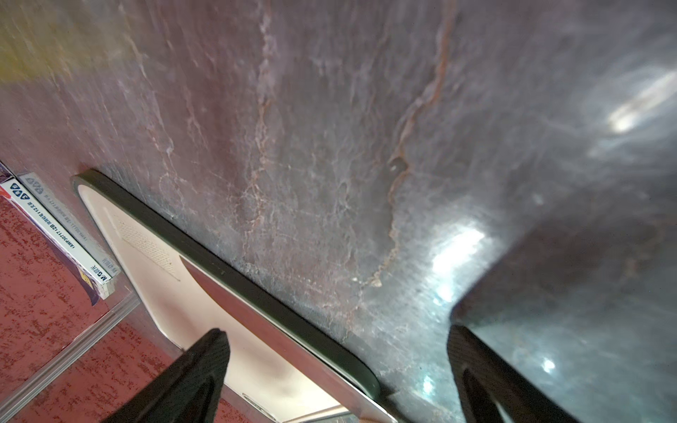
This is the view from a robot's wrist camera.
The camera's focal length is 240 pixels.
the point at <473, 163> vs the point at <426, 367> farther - The point at <426, 367>
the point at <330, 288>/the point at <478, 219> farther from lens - The point at <330, 288>
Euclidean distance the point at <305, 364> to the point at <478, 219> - 16.5 cm
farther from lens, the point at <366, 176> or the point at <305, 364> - The point at <305, 364>
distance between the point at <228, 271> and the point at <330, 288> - 7.9 cm
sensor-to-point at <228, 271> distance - 16.2 cm
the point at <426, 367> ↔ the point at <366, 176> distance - 10.9 cm
